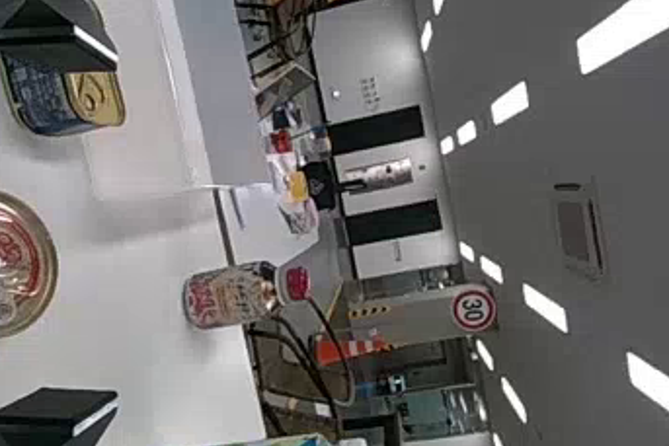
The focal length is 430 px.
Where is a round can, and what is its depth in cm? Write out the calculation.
Location: (10, 263)
Opposite edges: (12, 334), (15, 198)
Apparent span = √((15 − 12)² + (334 − 198)²) = 136 px
True span ≈ 7.5 cm
Distance from the camera = focal length × true span ÷ apparent span = 430 × 7.5 ÷ 136 = 23.7 cm
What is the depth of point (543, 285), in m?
4.446
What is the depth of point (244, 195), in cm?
106.5
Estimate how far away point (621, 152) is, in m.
2.813
